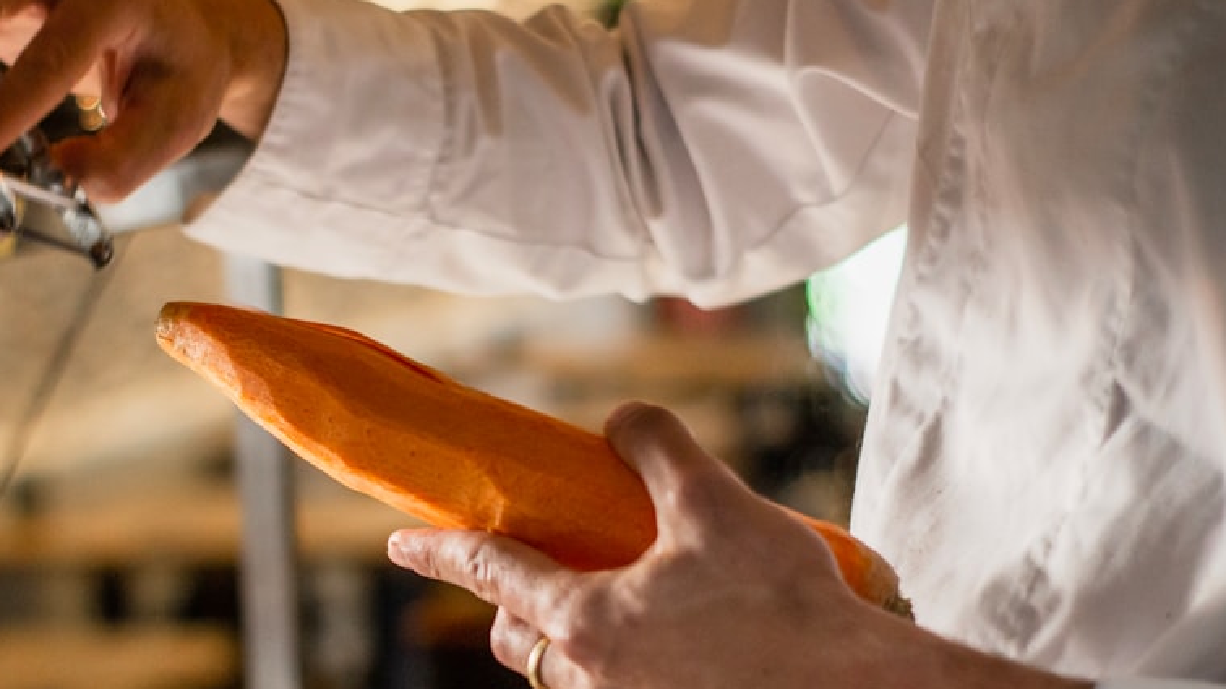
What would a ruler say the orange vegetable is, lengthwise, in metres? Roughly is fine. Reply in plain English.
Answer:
Approximately 0.26 m.
